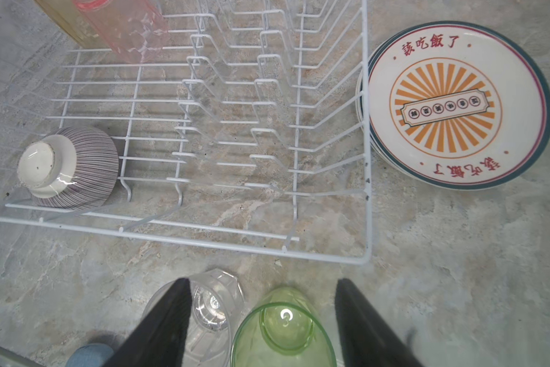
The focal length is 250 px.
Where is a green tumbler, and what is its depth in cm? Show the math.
Location: (283, 331)
Edge pixels: (238, 328), (323, 328)
Span in the image = 323 − 238 = 85 px
Physical span ≈ 6.9 cm
Distance = focal length × physical span ÷ span in the image = 250 × 6.9 ÷ 85 = 20.3 cm
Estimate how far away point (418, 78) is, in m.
0.28
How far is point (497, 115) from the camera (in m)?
0.26
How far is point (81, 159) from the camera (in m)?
0.29
